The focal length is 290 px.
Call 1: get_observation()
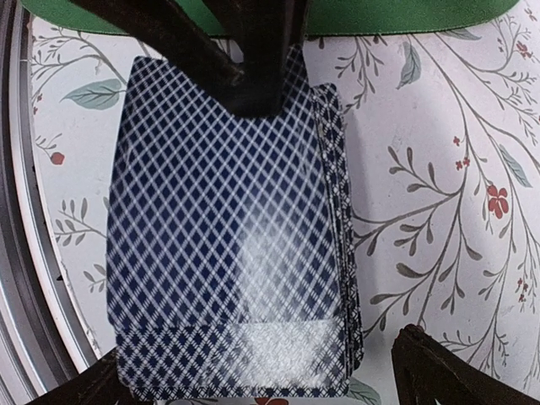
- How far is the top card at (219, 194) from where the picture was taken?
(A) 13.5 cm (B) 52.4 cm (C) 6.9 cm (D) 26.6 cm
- (C)
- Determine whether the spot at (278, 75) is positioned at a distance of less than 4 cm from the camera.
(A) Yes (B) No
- (B)
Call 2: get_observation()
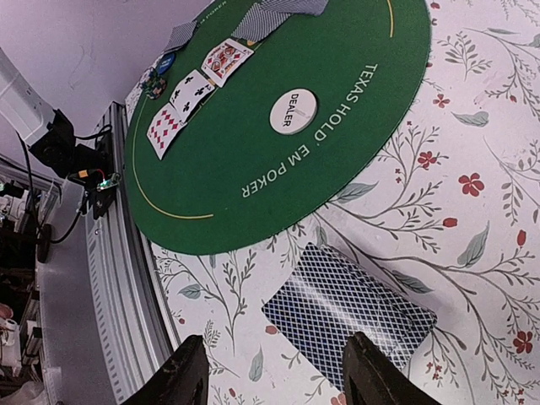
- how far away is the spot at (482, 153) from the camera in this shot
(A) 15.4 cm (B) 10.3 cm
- (A)
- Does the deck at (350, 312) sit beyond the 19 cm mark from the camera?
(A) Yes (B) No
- (B)
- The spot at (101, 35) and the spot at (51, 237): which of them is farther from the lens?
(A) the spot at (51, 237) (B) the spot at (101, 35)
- (A)
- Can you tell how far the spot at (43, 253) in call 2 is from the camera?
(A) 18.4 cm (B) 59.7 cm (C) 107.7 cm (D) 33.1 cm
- (B)
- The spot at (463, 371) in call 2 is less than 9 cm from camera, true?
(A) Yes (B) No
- (B)
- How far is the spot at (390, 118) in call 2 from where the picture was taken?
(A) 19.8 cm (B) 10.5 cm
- (A)
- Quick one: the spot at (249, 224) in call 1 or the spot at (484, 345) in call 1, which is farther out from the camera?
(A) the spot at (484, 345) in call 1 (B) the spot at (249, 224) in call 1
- (A)
